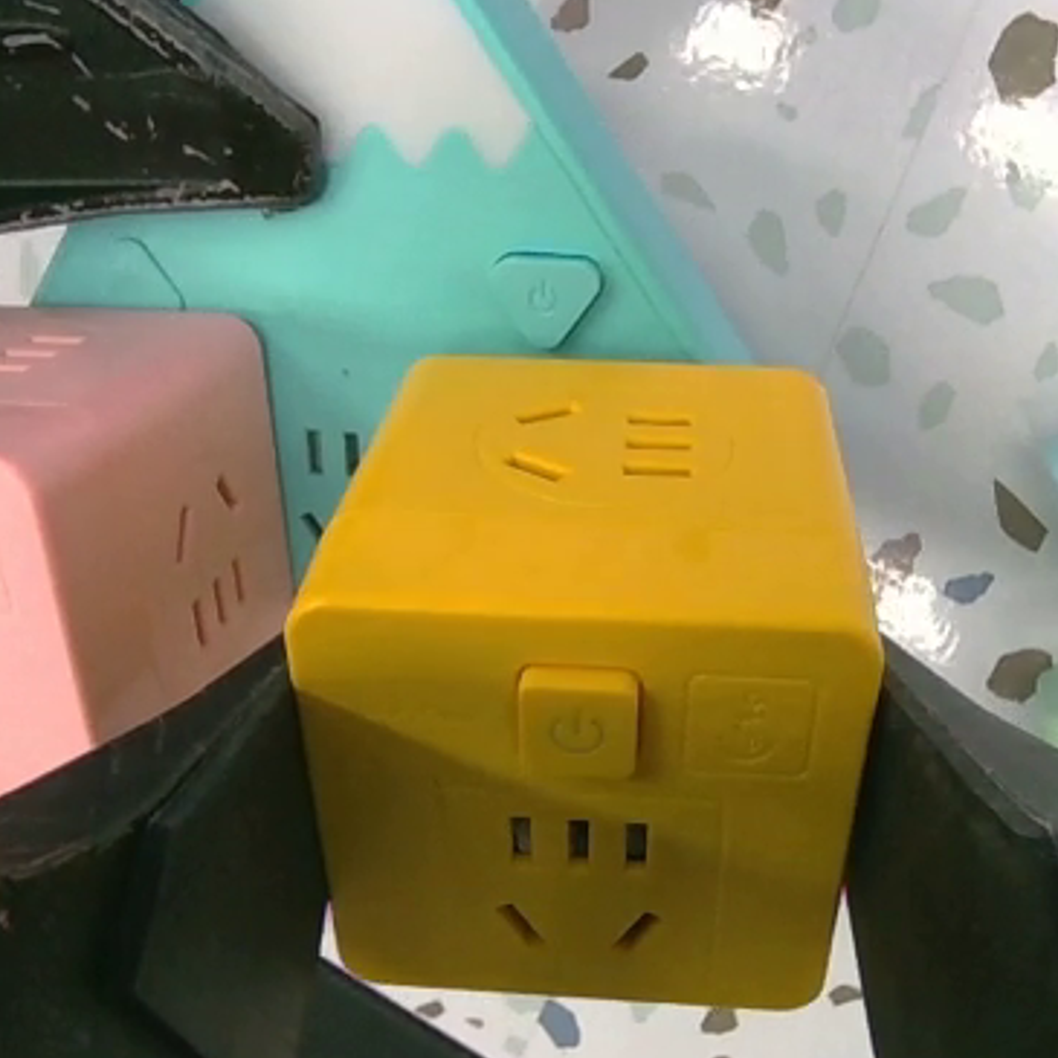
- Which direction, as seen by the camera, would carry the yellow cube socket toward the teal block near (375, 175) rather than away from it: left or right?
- Left.
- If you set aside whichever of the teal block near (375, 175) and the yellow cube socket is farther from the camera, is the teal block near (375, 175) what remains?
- No.
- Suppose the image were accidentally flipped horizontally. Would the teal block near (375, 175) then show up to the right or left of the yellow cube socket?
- Right.
